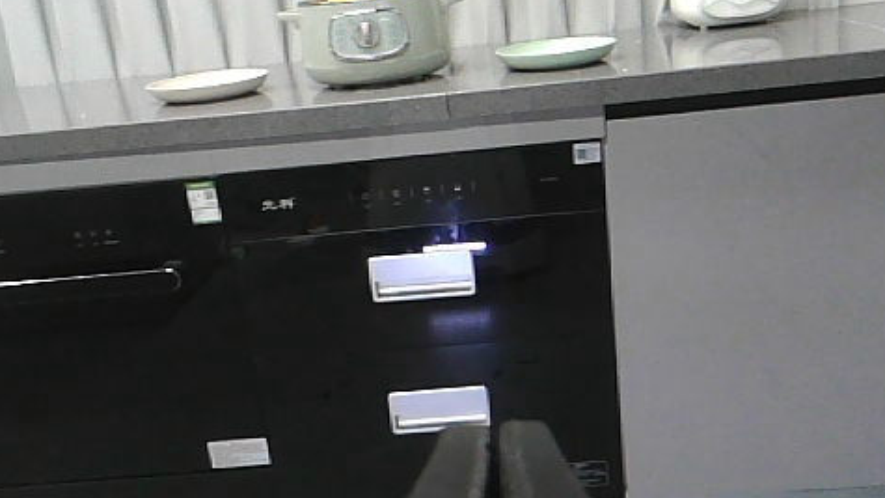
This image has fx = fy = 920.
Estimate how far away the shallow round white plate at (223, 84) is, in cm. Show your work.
True size ~ 17.3 cm
Opposite edges: (152, 93), (263, 79)
Apparent size = sqrt((263 - 152)**2 + (93 - 79)**2) = 112 px
Depth = focal length * true size / apparent size = 920 * 17.3 / 112 = 142.1 cm
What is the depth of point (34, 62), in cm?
199.1
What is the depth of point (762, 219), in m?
1.384
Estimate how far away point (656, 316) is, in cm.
144.7
